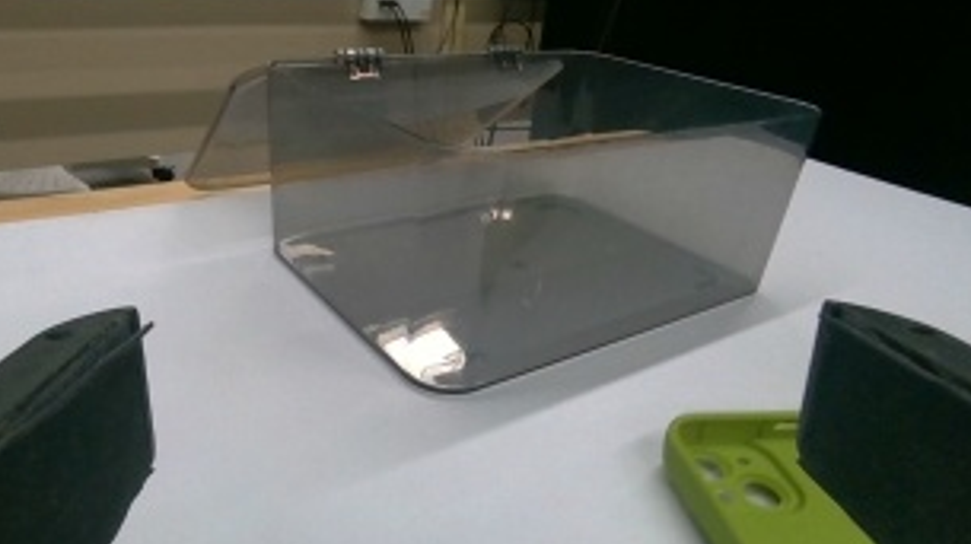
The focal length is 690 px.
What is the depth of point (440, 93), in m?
0.401
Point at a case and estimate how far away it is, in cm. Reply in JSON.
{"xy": [759, 520], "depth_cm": 20.9}
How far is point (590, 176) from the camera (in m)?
0.251
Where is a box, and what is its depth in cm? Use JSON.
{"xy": [523, 227], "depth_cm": 24.3}
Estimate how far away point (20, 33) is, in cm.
122.2
